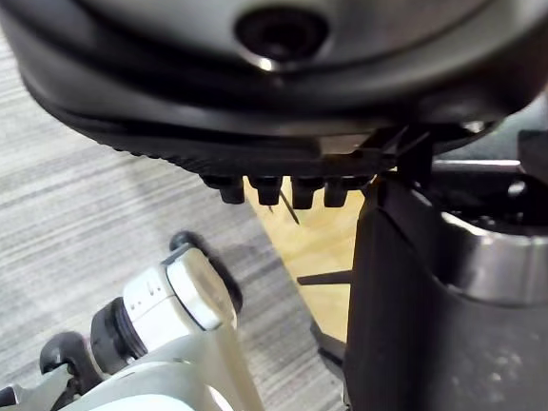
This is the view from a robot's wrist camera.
Prompt: For this image, determine the depth of the point at (230, 274). Answer in mm. Number only.
Response: 583

Prompt: Compute the norm of the vector from the point at (391, 381) to the point at (230, 274). Answer in mm. Number only.
Response: 549

Prompt: dist the point at (76, 195) to the point at (104, 351) (mm)? Number only.
Response: 337

Prompt: Which is closer to where the photo was taken from, the point at (104, 351) or the point at (391, 381)?
Response: point at (391, 381)

Prompt: Range to the point at (76, 195) (mm)? Number only.
Response: 575

